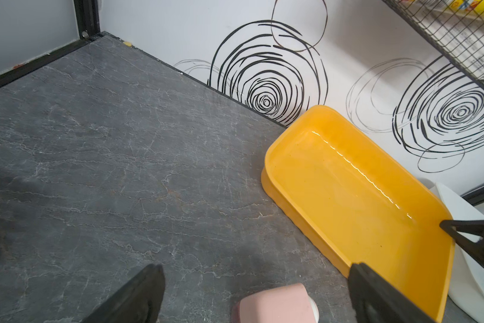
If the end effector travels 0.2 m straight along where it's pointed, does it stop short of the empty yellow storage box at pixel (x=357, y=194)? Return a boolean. true
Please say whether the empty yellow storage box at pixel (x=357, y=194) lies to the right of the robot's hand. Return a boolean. true
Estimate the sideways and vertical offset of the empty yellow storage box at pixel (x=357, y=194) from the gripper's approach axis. right by 0.227 m and down by 0.178 m
